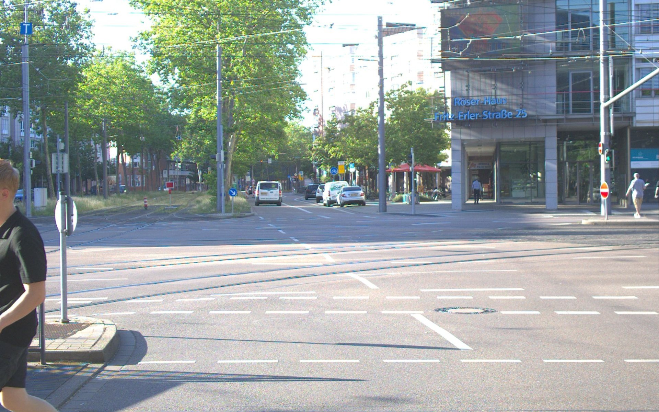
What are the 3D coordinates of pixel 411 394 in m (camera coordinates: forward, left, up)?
(8.69, -0.62, -1.42)

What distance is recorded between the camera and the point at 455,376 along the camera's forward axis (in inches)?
376

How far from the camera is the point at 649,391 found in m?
8.87

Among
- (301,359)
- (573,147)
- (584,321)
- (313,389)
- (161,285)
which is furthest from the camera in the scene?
(573,147)

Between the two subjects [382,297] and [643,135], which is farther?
[643,135]

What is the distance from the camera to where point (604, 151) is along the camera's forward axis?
221ft

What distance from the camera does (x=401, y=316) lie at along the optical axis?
45.8 ft

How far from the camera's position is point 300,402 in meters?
8.33

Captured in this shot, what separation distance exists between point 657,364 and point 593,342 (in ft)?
4.62

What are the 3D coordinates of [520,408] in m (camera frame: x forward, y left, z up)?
(8.14, -1.34, -1.42)

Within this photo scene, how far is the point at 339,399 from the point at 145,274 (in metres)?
12.6

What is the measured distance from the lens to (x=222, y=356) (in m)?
10.8

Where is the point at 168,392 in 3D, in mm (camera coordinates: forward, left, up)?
(8825, 1196, -1421)

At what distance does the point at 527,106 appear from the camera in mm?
63324

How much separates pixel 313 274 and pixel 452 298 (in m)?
5.11

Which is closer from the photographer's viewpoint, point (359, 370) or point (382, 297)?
point (359, 370)

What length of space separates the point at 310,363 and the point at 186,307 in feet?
17.1

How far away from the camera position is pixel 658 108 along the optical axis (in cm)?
6003

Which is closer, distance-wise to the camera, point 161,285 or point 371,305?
point 371,305

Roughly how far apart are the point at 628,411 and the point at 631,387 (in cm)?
92

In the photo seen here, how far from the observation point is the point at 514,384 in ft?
30.1

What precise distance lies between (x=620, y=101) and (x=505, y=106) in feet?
25.7

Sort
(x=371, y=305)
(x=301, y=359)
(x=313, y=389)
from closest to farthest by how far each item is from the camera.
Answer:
(x=313, y=389), (x=301, y=359), (x=371, y=305)
